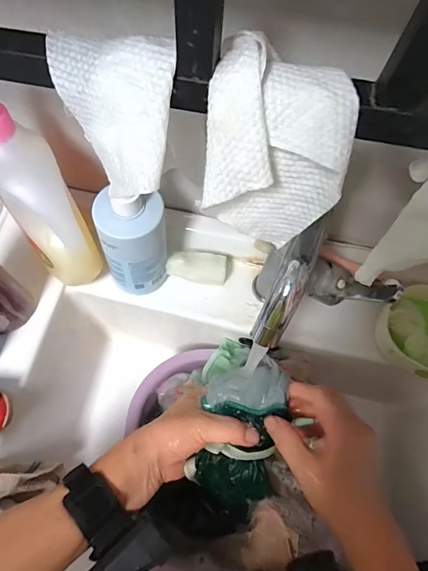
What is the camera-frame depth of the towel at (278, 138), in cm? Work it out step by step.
Opposite edges: (262, 33), (263, 241)
Real size parallel to the image plane ≈ 12.2 cm
Size in the image = √((263 − 262)² + (241 − 33)²) = 208 px
Focal length ≈ 370 px
Depth = focal length × real size / size in the image = 370 × 12.2 / 208 = 21.7 cm
